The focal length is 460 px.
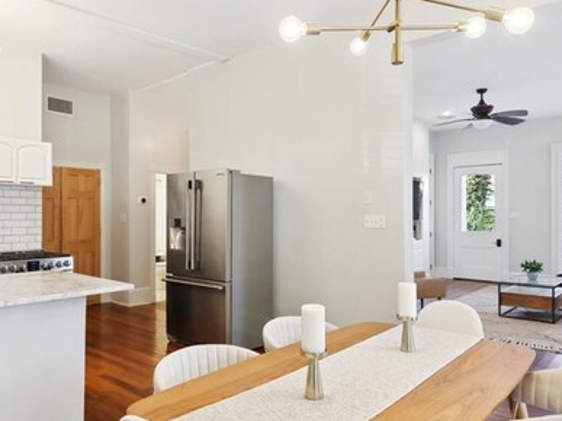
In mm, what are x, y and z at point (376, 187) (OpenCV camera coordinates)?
(831, -195, 3980)

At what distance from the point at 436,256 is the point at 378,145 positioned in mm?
5995

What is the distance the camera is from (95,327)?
5.25m

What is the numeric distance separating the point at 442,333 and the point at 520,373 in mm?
574

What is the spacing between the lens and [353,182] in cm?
413

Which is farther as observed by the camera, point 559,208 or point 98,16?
point 559,208

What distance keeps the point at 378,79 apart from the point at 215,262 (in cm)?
220

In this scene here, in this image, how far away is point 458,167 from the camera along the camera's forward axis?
907cm

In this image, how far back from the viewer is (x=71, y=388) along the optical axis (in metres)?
2.66

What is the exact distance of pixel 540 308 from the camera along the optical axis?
5.48 metres

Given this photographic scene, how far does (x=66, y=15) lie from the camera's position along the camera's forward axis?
392 cm

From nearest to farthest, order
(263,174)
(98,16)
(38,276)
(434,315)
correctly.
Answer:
(434,315) < (38,276) < (98,16) < (263,174)

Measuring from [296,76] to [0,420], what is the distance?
143 inches

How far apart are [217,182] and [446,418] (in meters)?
3.20

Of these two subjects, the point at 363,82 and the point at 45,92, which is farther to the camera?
the point at 45,92

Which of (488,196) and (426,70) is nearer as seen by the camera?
(426,70)

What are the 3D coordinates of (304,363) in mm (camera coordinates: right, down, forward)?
(95, 630, 1873)

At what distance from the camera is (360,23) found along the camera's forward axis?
13.4 feet

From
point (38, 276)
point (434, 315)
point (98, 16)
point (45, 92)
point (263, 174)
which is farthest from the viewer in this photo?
point (45, 92)

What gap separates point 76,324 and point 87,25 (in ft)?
9.37

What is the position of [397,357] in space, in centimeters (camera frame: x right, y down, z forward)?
(49, 63, 195)

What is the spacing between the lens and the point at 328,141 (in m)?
4.31

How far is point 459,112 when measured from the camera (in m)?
7.77
